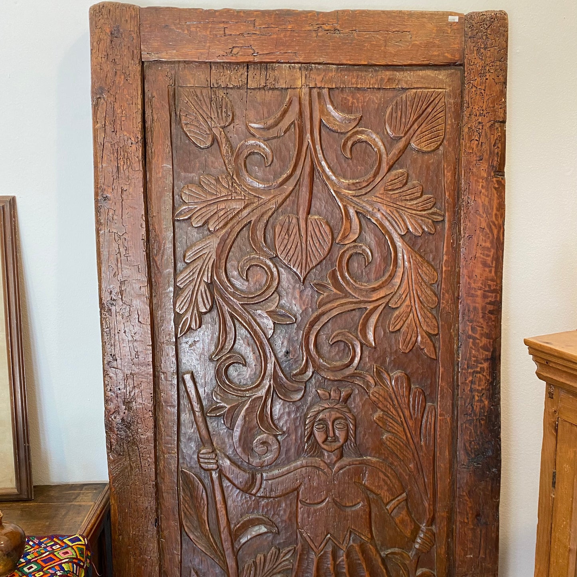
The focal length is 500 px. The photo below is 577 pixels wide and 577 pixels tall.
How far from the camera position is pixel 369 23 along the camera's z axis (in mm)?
1153

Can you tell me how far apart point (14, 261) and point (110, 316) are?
0.29 meters

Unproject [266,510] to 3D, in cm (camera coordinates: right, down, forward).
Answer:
(-5, 55, 124)

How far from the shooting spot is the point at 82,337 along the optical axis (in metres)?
1.29

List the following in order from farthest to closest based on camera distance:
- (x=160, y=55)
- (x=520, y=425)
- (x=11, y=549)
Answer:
(x=520, y=425) → (x=160, y=55) → (x=11, y=549)

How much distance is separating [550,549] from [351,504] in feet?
1.45

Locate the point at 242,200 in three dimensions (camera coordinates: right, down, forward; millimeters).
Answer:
(-109, -210, 1189)

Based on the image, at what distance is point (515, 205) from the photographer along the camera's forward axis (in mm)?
1312

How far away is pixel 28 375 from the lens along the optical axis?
1.29 meters

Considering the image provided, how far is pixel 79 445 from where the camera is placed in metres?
1.32

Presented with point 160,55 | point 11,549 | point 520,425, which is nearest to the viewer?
point 11,549

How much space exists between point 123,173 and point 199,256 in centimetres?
25

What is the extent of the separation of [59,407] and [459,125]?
1.24 m

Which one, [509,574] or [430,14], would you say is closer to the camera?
[430,14]

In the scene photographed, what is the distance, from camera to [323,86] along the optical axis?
1.17 meters

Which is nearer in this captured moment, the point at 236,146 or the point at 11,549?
the point at 11,549

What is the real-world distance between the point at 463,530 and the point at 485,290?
23.9 inches

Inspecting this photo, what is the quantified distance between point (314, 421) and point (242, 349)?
0.25m

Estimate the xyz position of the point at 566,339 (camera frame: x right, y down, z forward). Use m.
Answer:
(0.55, 0.10, 0.98)

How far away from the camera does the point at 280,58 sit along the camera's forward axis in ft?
3.77

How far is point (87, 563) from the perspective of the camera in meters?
1.06

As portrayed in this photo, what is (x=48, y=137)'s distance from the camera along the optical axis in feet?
4.02
